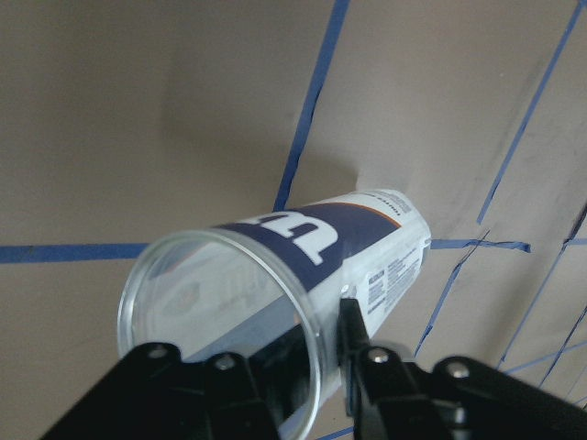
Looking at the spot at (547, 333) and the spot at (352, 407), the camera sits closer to the spot at (352, 407).
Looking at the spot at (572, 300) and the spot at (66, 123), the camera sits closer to the spot at (66, 123).
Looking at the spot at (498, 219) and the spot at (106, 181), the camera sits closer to the spot at (106, 181).
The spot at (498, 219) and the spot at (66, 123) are 41 centimeters apart.
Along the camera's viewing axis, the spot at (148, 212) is 24 centimeters out.
